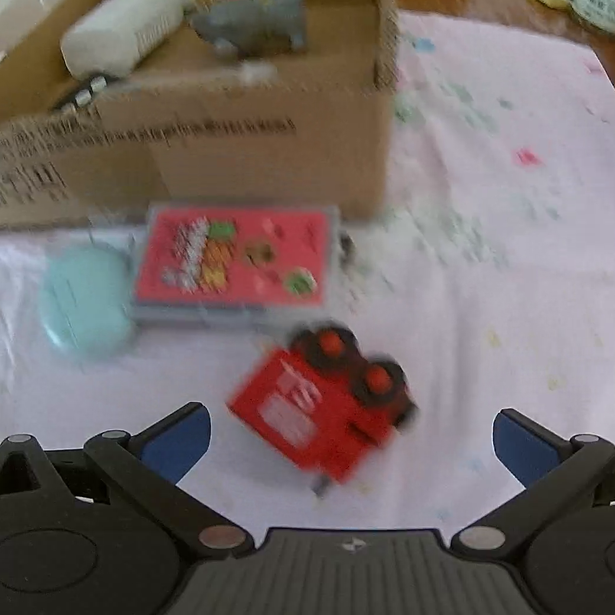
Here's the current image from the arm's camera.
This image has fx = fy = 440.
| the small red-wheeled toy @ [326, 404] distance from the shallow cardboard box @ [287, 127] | 10.0 centimetres |
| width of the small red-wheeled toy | 4.8 centimetres |
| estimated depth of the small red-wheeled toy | 14.0 centimetres |
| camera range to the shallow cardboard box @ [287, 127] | 15.2 centimetres |
